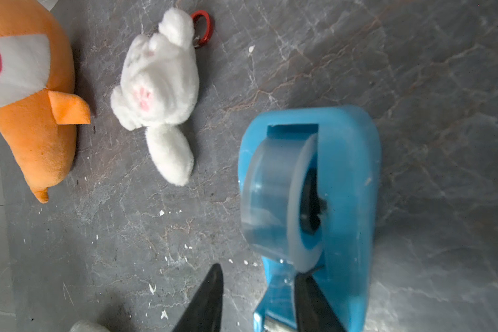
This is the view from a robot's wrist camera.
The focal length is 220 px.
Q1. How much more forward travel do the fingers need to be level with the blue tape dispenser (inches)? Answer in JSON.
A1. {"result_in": 0.4}

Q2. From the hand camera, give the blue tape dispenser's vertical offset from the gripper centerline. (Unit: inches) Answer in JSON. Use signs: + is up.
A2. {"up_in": 2.0}

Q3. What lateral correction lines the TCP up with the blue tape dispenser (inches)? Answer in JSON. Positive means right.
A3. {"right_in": 0.6}

